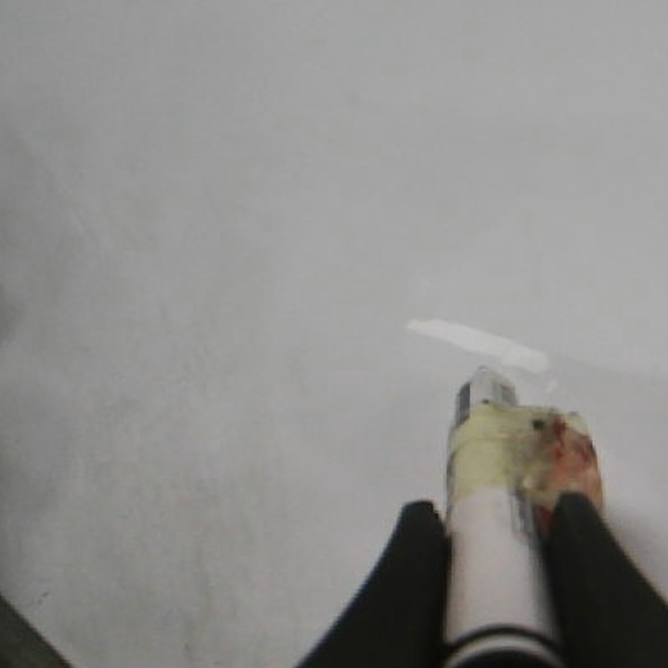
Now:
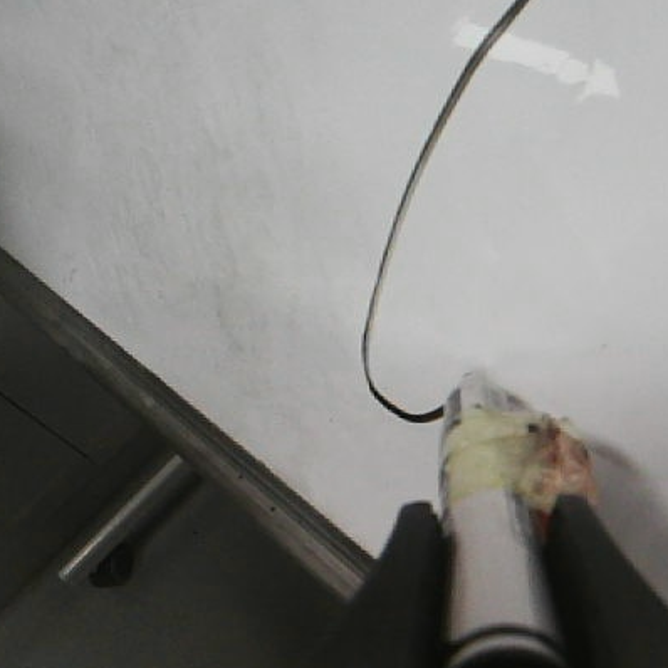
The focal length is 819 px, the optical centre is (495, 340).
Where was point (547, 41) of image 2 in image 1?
hidden
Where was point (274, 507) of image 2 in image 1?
out of view
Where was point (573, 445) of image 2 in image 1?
moved
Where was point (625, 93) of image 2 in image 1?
hidden
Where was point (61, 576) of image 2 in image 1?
out of view
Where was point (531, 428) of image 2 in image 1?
moved
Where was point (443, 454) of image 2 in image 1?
moved
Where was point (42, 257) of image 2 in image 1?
[14, 579]
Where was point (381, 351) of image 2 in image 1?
out of view
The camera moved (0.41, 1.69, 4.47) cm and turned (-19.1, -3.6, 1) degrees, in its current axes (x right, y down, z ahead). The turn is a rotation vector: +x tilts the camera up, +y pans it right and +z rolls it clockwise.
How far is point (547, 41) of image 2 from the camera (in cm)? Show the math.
Same point in image 1: hidden, so can't triangulate
Estimated depth ≈ 18.5 cm
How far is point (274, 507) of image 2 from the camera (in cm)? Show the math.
Same point in image 1: out of view, so can't triangulate
Estimated depth ≈ 28.2 cm
